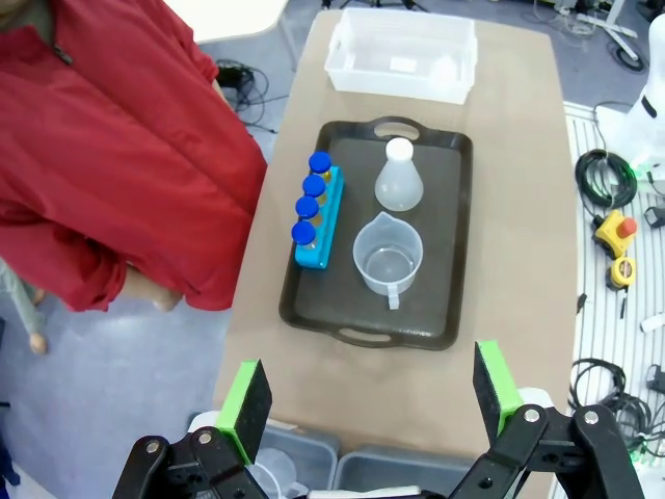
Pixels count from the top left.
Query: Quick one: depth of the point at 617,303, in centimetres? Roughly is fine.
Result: 66 centimetres
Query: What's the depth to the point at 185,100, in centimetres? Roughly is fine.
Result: 52 centimetres
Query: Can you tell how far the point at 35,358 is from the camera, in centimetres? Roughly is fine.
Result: 172 centimetres
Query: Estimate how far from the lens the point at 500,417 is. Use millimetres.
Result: 99 millimetres
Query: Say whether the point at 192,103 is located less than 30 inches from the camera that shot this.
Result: yes
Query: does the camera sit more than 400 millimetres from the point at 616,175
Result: yes
